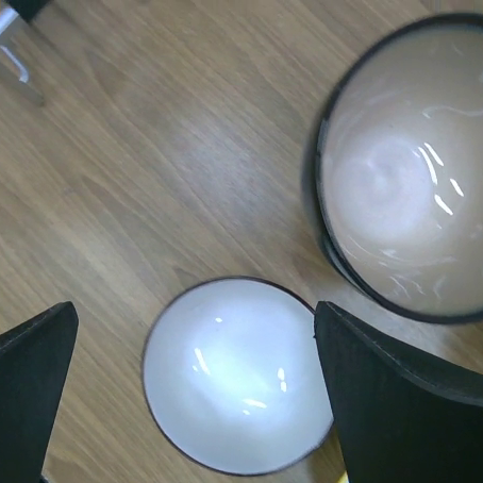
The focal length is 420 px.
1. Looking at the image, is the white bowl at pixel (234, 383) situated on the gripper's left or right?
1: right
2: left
1
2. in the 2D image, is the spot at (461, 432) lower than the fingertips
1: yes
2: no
1
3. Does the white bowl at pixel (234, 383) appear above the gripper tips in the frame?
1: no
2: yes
1
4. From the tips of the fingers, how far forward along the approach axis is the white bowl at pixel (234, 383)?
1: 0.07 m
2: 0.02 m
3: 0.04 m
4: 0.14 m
3
